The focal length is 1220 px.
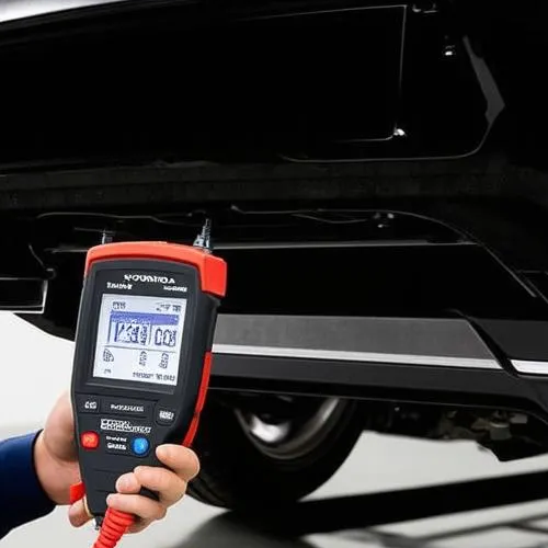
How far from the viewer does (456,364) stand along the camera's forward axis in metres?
1.37

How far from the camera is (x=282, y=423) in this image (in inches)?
114

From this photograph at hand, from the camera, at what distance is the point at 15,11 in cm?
139

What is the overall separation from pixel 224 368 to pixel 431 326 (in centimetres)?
32

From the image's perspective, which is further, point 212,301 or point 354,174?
point 354,174

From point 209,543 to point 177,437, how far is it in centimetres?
196

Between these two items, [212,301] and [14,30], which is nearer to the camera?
[212,301]

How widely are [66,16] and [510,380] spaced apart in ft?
2.05

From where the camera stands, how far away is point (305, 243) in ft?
4.78

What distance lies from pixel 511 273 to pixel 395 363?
19cm

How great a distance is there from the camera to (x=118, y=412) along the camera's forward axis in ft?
3.04

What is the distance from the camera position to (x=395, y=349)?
1.42m

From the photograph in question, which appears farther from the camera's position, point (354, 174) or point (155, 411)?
point (354, 174)

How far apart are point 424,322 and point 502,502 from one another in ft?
5.64

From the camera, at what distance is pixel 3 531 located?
1074mm

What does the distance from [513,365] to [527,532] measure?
1.89m

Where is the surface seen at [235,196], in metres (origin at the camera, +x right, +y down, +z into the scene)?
(-0.04, -0.09, 1.39)

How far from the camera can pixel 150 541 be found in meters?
2.82

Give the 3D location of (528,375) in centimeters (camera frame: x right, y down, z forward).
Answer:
(27, 11, 132)

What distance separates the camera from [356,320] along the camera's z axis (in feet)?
4.82

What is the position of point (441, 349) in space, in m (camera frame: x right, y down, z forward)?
(0.19, 0.08, 1.37)
